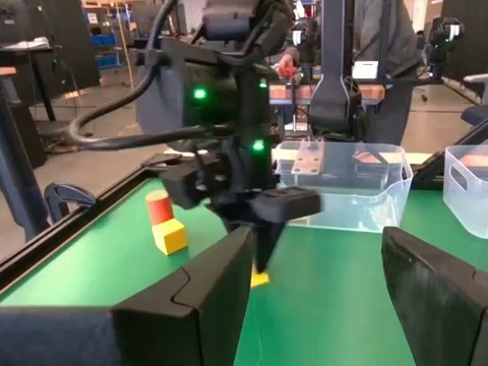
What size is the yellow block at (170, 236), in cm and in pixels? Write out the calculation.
Physical size ≈ 3.7 cm
Edge pixels: (156, 242), (185, 231)
Size in the image = √((185 − 156)² + (242 − 231)²) = 31 px
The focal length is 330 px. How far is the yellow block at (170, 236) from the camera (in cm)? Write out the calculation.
Distance = focal length × physical size / size in the image = 330 × 3.7 / 31 = 39.4 cm
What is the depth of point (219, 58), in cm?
27.1
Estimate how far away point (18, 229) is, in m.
2.067
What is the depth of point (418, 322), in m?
0.082
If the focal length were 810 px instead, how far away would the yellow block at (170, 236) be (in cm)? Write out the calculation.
Distance = focal length × physical size / size in the image = 810 × 3.7 / 31 = 96.7 cm
